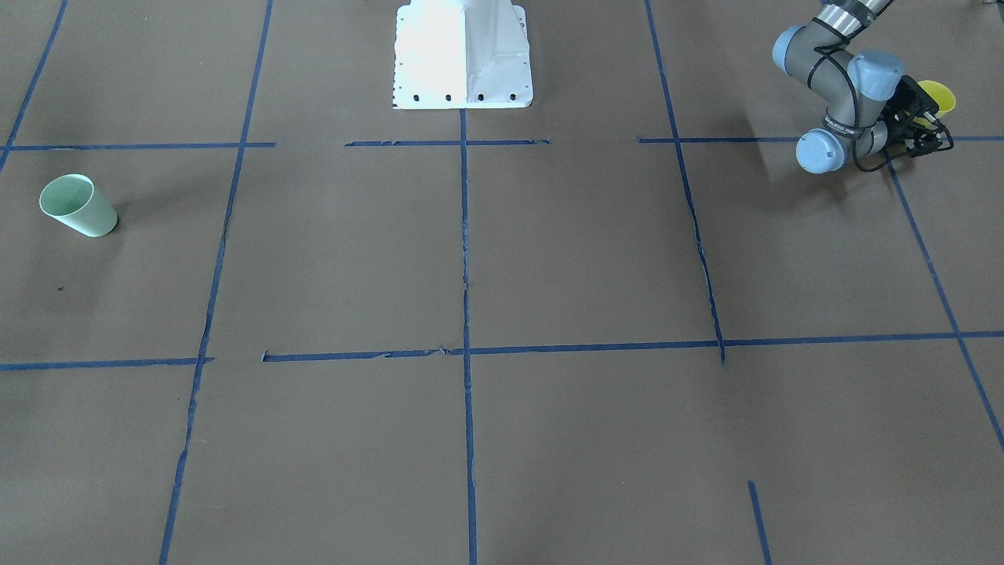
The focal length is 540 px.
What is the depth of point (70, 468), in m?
0.747
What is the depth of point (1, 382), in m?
0.782
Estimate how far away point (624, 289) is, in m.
0.888
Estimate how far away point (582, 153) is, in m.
1.006
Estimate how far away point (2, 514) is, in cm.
71.8
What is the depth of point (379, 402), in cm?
79.8
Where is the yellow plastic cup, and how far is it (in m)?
(946, 99), 0.999 m
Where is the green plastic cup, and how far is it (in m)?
(74, 199), 0.869 m
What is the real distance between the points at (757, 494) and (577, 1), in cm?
100.4
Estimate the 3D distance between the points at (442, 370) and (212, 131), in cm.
61.4
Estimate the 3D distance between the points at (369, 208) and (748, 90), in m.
0.772
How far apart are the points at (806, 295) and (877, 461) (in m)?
0.266
